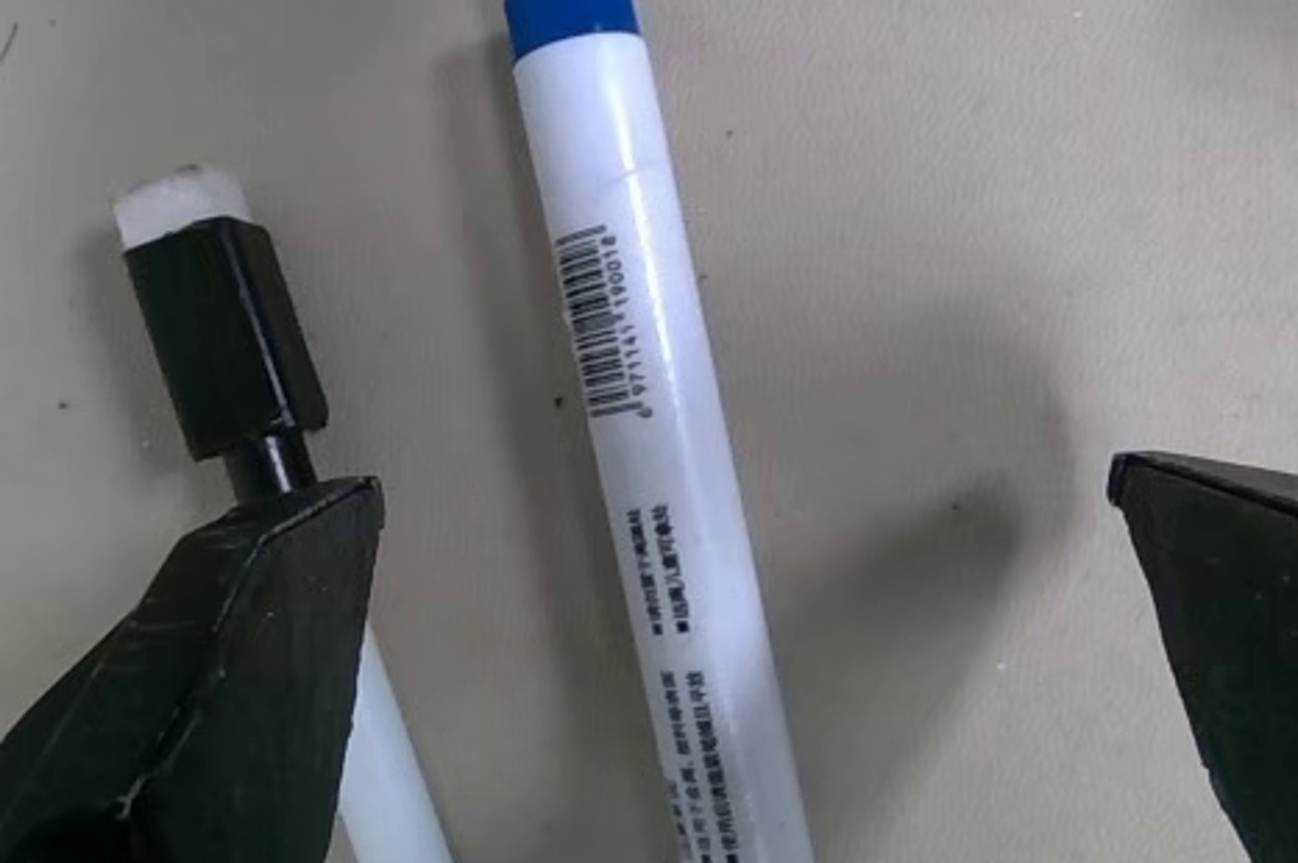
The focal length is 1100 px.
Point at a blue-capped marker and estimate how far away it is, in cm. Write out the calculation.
Location: (655, 491)
Edge pixels: (606, 501), (737, 474)
Size in pixels = sqrt((737 - 606)^2 + (501 - 474)^2) = 134 px
Physical size: about 1.3 cm
Distance from the camera = focal length * physical size / size in pixels = 1100 * 1.3 / 134 = 10.7 cm
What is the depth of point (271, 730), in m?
0.074
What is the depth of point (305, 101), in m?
0.120
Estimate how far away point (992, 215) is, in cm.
11.4
